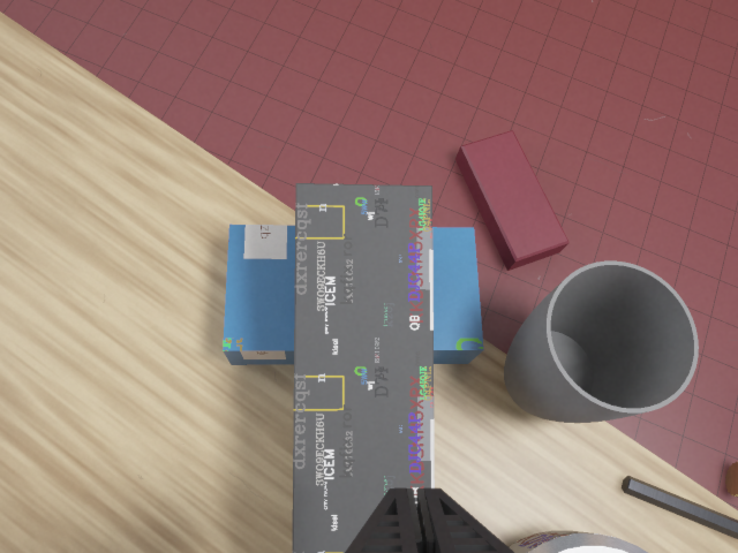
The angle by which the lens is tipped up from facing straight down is 20 degrees.
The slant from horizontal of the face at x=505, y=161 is 0 degrees.
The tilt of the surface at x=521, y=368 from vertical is 4 degrees.
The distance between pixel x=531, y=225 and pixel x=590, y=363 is 7 centimeters.
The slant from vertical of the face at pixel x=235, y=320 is 90 degrees.
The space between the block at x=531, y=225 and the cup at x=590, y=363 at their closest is 3 centimeters.
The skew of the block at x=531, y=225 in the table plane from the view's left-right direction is 69 degrees.
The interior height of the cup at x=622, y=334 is 7 centimeters.
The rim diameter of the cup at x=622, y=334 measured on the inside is 5 centimeters.
